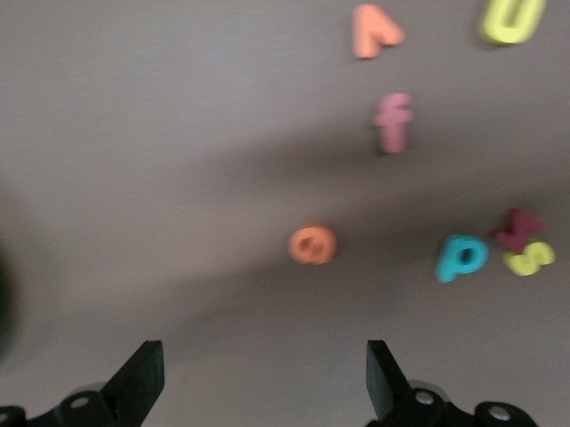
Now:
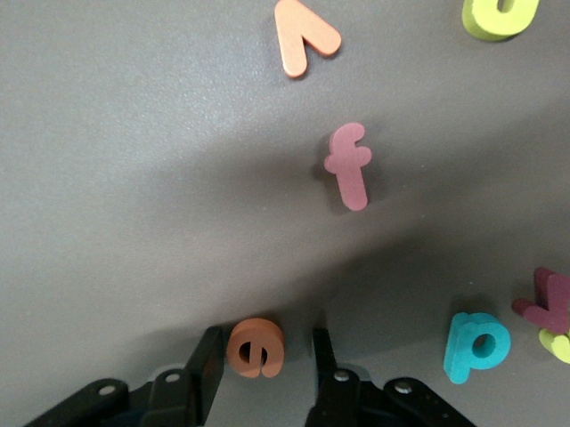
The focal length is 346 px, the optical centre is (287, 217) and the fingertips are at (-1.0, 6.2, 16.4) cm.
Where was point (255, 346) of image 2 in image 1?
[312, 241]
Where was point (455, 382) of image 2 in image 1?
[442, 281]
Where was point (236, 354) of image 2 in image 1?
[297, 245]
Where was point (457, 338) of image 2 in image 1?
[447, 249]
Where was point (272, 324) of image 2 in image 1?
[325, 228]
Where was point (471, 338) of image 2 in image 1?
[458, 250]
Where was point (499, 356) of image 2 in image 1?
[475, 265]
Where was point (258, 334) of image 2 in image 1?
[315, 233]
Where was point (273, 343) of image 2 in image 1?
[325, 241]
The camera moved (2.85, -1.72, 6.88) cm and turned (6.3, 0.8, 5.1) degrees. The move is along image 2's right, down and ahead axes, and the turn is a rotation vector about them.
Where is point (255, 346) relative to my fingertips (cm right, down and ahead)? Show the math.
Same point in image 1: (312, 241)
Lens distortion: small
Corrected for the turn = (312, 241) rotated by (-6.3, -0.8, -5.1) degrees = (311, 277)
Parallax in y = 277 − 346 = -69 px
Pixels from centre = 277 − 217 = 60 px
Depth = (focal length × move down − pixels from centre × move ahead) / parallax = (346 × (-1.72) − 60 × 6.88) / (-69) = (-595.12 − 412.8) / (-69) = -1007.92 / (-69) = 14.6 cm
Right of the camera = (x − centre x) × depth / focal length = (255 − 287) × 14.6 / 346 = -1.4 cm
Down from the camera = (y − centre y) × depth / focal length = (346 − 217) × 14.6 / 346 = 5.4 cm
Offset = (right, down, depth) − fingertips = (-1.4, 5.4, 14.6) − (-1.0, 6.2, 16.4) = (-0.4, -0.8, -1.8) cm
Would the fingertips close on that exact spot? yes
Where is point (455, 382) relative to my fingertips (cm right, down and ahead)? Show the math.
Same point in image 1: (442, 281)
Lens distortion: small
Corrected for the turn = (442, 281) rotated by (-6.3, -0.8, -5.1) degrees = (447, 306)
Parallax in y = 306 − 382 = -76 px
Pixels from centre = 306 − 217 = 89 px
Depth = (focal length × move down − pixels from centre × move ahead) / parallax = (346 × (-1.72) − 89 × 6.88) / (-76) = (-595.12 − 612.32) / (-76) = -1207.44 / (-76) = 15.9 cm
Right of the camera = (x − centre x) × depth / focal length = (455 − 287) × 15.9 / 346 = 7.7 cm
Down from the camera = (y − centre y) × depth / focal length = (382 − 217) × 15.9 / 346 = 7.6 cm
Offset = (right, down, depth) − fingertips = (7.7, 7.6, 15.9) − (-1.0, 6.2, 16.4) = (8.7, 1.4, -0.5) cm
Would the fingertips close on that exact spot? no
